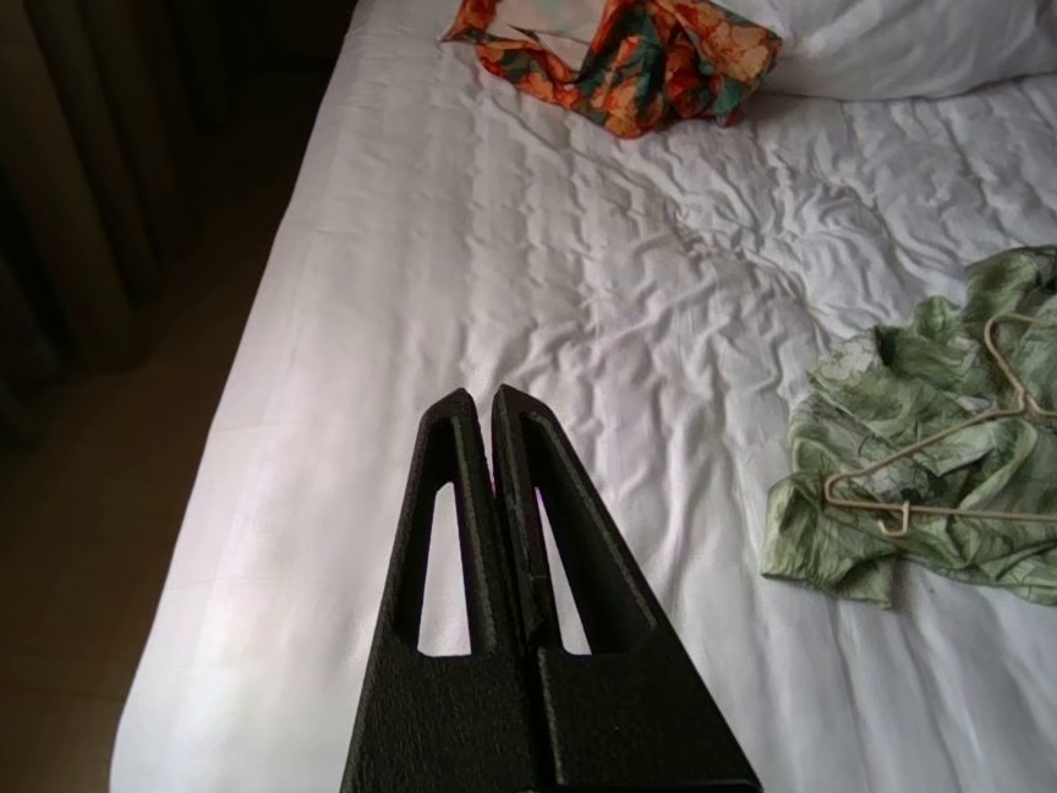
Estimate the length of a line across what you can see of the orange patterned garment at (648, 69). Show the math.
Real size ~ 37.3 cm
Edges: (486, 69), (771, 69)
Size in pixels = 771 - 486 = 285 px
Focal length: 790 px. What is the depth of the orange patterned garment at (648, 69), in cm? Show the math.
Depth = focal length * real size / size in pixels = 790 * 37.3 / 285 = 103.4 cm
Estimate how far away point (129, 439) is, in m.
1.485
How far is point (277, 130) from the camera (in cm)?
211.4
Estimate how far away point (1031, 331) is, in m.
0.748
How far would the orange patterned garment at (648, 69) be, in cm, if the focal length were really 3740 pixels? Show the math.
Depth = focal length * real size / size in pixels = 3740 * 37.3 / 285 = 489.5 cm
